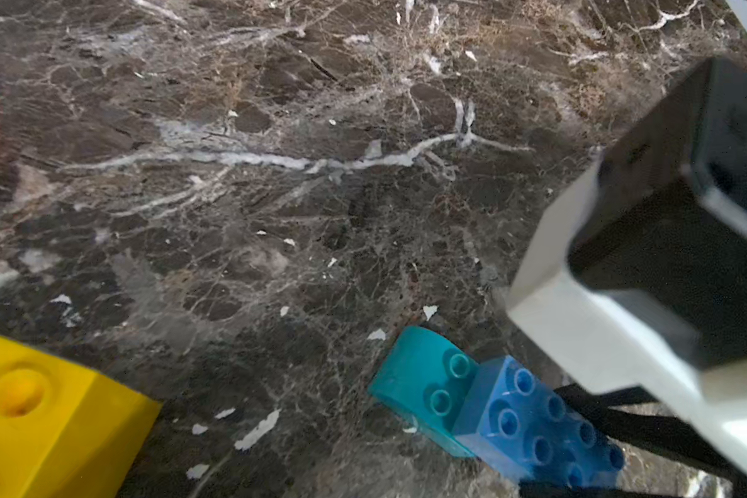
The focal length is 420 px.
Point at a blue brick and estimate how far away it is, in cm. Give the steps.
Position in the image: (518, 427)
Opposite edges: (506, 477), (564, 403)
Apparent size = sqrt((564 - 506)^2 + (477 - 403)^2) = 94 px
Real size: about 3.3 cm
Distance from the camera = focal length * real size / apparent size = 420 * 3.3 / 94 = 14.7 cm
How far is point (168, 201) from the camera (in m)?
0.17
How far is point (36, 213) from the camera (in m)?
0.16
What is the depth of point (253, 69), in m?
0.21
